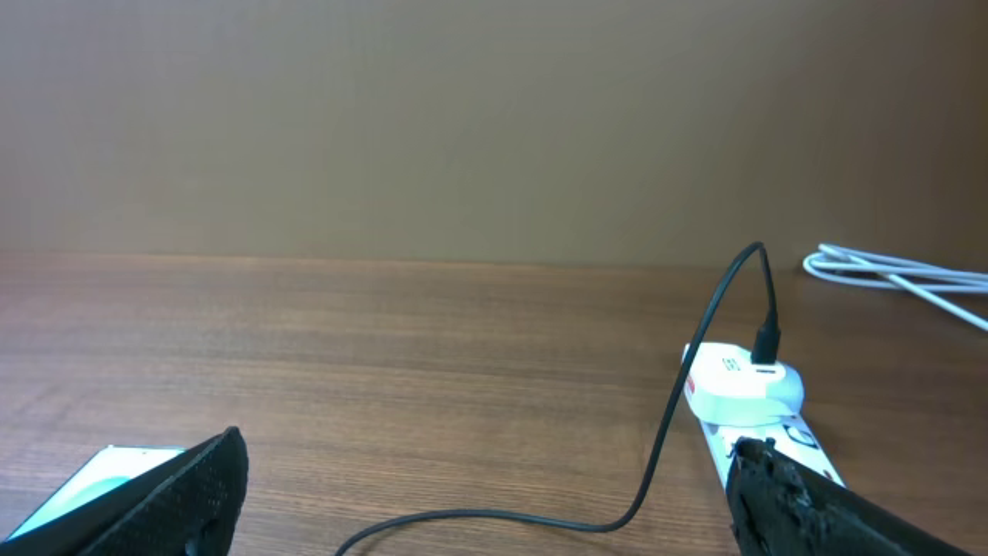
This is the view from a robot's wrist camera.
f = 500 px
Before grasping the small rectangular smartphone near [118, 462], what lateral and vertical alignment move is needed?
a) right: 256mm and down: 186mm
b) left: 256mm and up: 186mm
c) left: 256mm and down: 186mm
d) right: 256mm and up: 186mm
c) left: 256mm and down: 186mm
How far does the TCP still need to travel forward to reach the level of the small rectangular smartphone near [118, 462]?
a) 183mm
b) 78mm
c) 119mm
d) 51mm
a) 183mm
